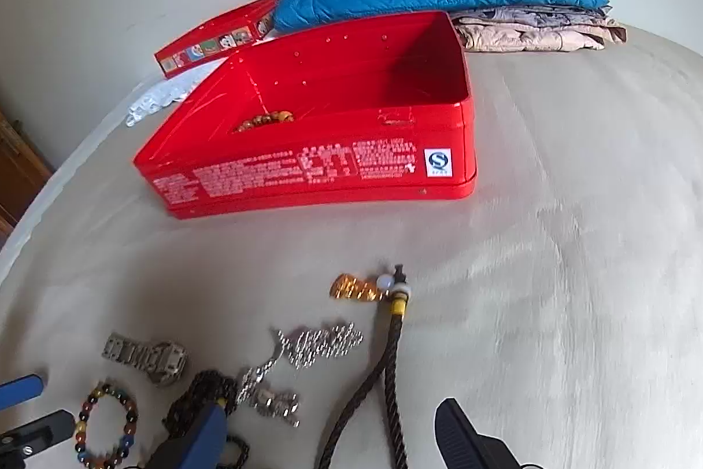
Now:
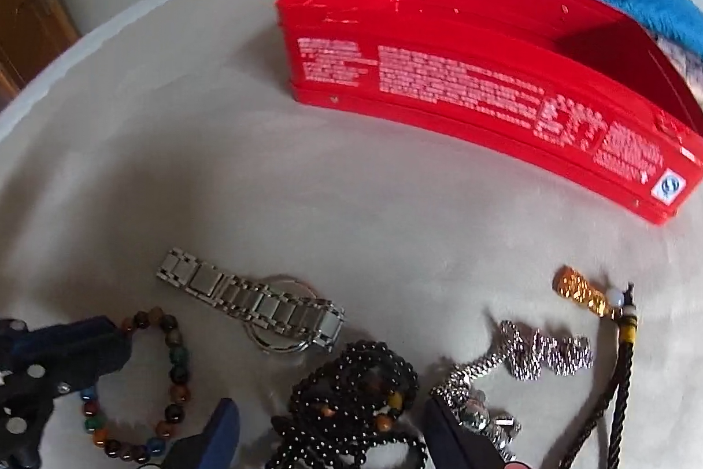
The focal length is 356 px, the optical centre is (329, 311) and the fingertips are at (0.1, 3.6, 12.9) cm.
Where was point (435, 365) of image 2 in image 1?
[238, 374]
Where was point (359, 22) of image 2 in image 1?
[174, 161]
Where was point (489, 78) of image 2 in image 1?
[257, 162]
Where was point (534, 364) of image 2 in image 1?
[305, 354]
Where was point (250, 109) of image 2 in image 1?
[150, 232]
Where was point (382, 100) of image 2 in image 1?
[215, 202]
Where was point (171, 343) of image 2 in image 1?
[119, 397]
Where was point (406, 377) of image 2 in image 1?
[227, 387]
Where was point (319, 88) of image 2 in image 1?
[182, 207]
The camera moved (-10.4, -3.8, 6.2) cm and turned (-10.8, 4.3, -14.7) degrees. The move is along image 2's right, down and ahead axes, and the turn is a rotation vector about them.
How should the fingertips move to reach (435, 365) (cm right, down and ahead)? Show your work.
In image 1: (238, 374)
Lens distortion: small
Without the rotation = (238, 374) rotated by (10.8, -4.3, 14.7) degrees = (205, 279)
Parallax in x = 205 - 435 = -230 px
Pixels from centre = 205 - 329 = -124 px
Depth = (focal length * move right - pixels from centre * move ahead) / parallax = (356 * (-10.4) - (-124) * 6.2) / (-230) = (-3702.4 - (-768.8)) / (-230) = -2933.6 / (-230) = 12.8 cm
Right of the camera = (x - centre x) * depth / focal length = (435 - 329) * 12.8 / 356 = 3.8 cm
Down from the camera = (y - centre y) * depth / focal length = (365 - 311) * 12.8 / 356 = 1.9 cm
From the fingertips = (right, down, depth) - fingertips = (3.8, 1.9, 12.8) - (0.1, 3.6, 12.9) = (3.7, -1.7, -0.1) cm
If I closed now, would that point be between the fingertips? maybe
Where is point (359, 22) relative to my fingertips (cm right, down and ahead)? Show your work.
In image 1: (174, 161)
Lens distortion: too large to triangulate
Estimated depth: about 12.6 cm
Right of the camera: about 1.4 cm
Down from the camera: about -13.5 cm
From the fingertips = (right, down, depth) - fingertips = (1.4, -13.5, 12.6) - (0.1, 3.6, 12.9) = (1.3, -17.1, -0.3) cm
If I closed now, would that point be between the fingertips? no
